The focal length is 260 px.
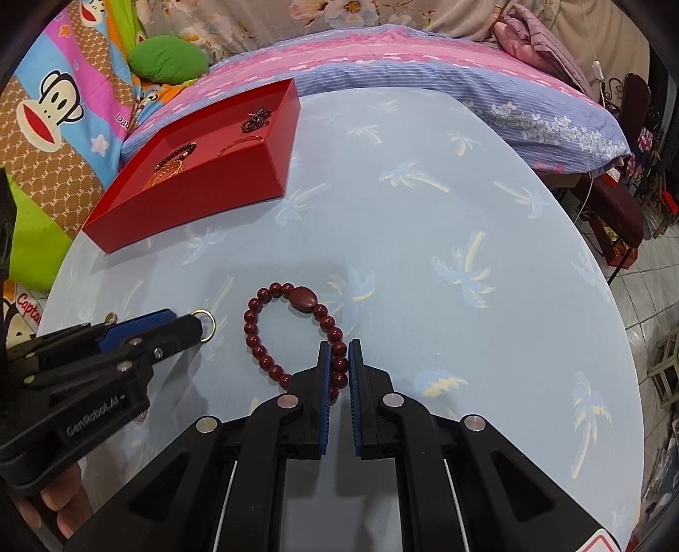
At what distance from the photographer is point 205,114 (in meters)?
0.306

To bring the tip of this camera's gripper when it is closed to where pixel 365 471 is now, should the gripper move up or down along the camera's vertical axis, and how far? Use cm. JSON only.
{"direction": "down", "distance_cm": 4.6}

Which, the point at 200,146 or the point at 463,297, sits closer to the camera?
the point at 463,297

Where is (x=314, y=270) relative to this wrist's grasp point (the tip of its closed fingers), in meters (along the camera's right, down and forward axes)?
(-0.017, -0.046, 0.028)

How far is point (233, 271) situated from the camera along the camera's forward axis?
16.7cm

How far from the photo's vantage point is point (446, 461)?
2.46 inches

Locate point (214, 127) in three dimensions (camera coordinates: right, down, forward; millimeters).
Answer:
(-200, -252, 328)

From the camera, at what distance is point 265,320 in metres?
0.144

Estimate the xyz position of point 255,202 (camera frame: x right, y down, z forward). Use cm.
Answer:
(-7.0, -6.8, 20.2)

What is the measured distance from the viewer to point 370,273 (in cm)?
15.0

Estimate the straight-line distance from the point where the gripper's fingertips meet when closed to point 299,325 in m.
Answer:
0.030

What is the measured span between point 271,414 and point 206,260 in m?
0.147

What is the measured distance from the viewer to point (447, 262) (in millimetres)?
146

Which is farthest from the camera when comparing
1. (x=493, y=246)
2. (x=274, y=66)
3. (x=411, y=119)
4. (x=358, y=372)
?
(x=274, y=66)

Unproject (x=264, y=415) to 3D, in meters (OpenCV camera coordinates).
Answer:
(-0.022, 0.037, 0.067)

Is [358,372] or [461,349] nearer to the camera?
[358,372]

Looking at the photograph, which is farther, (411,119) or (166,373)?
(411,119)

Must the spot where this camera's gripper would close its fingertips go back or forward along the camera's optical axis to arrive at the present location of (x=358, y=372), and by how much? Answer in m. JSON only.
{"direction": "back", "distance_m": 0.038}

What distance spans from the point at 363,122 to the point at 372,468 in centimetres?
30.9

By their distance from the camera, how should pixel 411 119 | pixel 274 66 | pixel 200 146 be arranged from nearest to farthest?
1. pixel 411 119
2. pixel 200 146
3. pixel 274 66

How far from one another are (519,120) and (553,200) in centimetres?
32.9

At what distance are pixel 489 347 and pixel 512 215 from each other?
10.4 cm

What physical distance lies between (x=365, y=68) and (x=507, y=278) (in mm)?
428

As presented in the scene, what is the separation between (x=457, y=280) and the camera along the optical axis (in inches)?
5.45

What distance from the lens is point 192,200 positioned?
0.185m

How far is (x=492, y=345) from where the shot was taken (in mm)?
116
